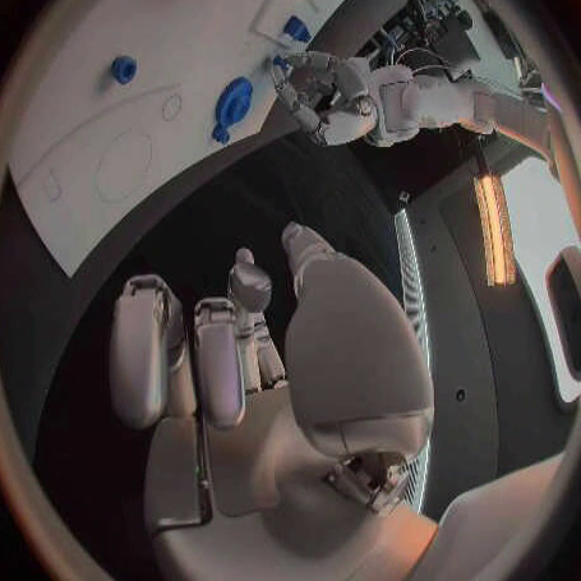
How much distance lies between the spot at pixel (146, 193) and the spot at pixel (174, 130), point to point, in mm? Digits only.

69

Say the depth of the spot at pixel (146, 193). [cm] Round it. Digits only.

15

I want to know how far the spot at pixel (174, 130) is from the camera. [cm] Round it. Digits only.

13

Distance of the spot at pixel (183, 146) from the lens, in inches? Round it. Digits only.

6

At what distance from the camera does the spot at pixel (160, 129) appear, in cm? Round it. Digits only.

11

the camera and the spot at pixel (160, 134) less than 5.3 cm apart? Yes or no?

no

